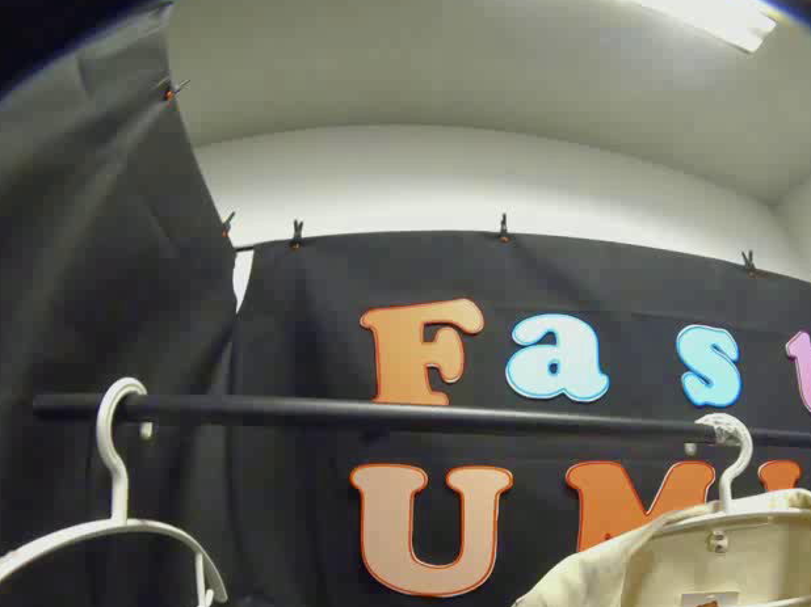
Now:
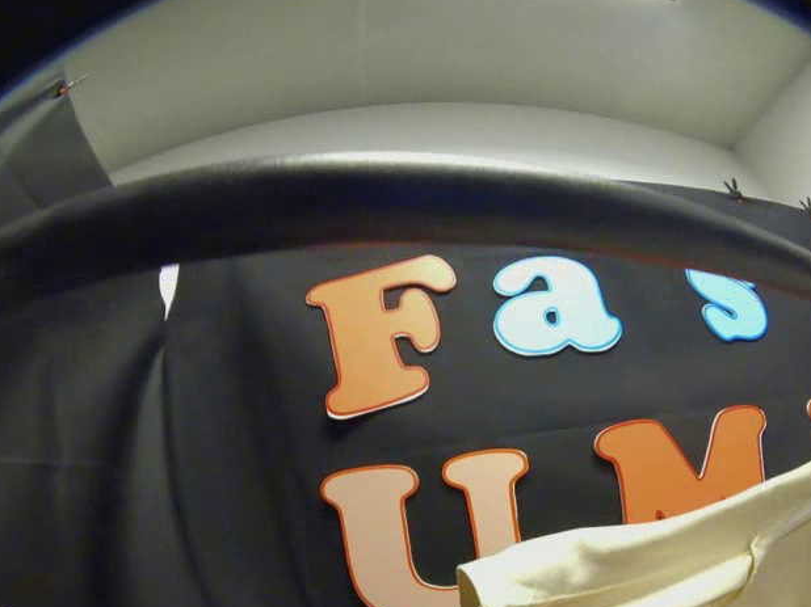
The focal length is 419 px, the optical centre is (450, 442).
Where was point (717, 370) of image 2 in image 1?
[682, 429]
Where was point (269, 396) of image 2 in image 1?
[319, 397]
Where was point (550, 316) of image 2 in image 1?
[552, 367]
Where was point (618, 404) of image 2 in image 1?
[594, 446]
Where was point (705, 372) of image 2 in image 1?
[672, 430]
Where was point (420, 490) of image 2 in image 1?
[427, 489]
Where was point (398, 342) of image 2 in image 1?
[429, 370]
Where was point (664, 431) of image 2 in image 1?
[624, 473]
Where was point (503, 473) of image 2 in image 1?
[492, 486]
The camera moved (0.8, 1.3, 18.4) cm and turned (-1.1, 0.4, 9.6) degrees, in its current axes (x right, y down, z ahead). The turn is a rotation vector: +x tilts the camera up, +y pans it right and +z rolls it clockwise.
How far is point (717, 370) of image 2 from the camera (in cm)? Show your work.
In image 1: (682, 429)
Lens distortion: too large to triangulate
Depth by eye: about 62.3 cm
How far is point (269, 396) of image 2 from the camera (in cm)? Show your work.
In image 1: (319, 397)
Lens distortion: too large to triangulate
Depth by eye: about 65.8 cm
